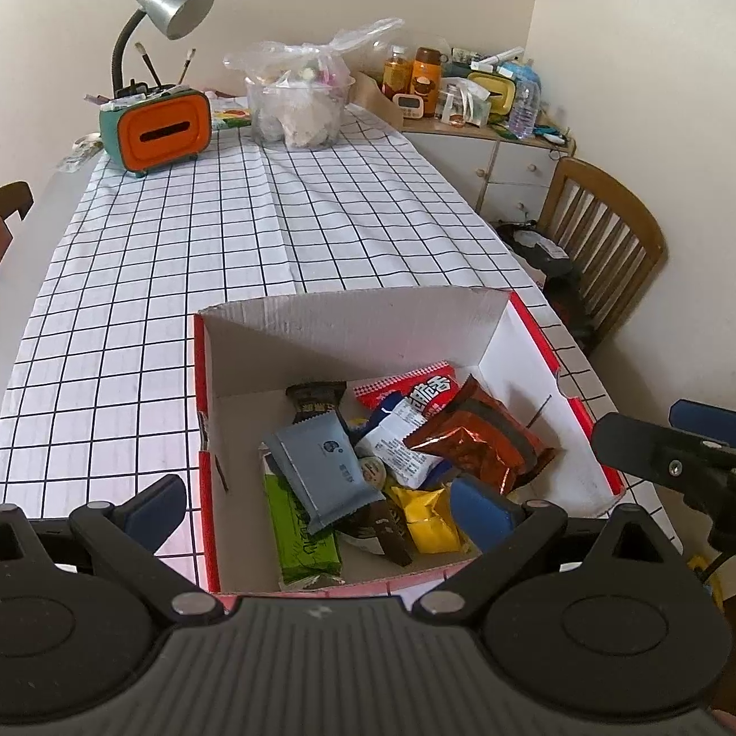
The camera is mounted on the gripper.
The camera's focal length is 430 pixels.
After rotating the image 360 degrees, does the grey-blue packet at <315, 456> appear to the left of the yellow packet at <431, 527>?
yes
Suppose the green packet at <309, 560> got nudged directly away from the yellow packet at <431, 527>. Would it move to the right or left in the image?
left
